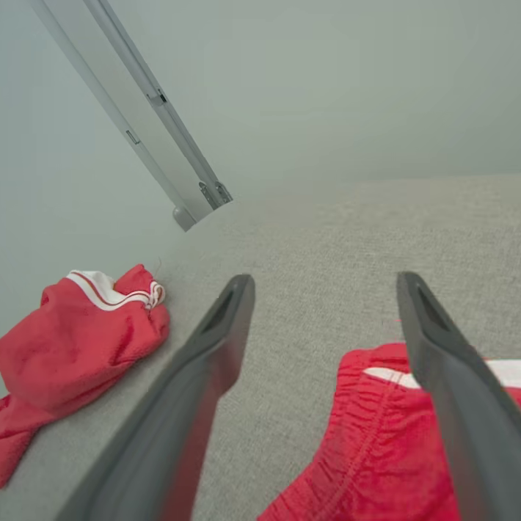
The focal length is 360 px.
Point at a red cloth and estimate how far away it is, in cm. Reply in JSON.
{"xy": [95, 327], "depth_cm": 31.5}
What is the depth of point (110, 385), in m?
0.30
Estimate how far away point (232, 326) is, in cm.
8.8
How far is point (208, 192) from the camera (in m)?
1.07
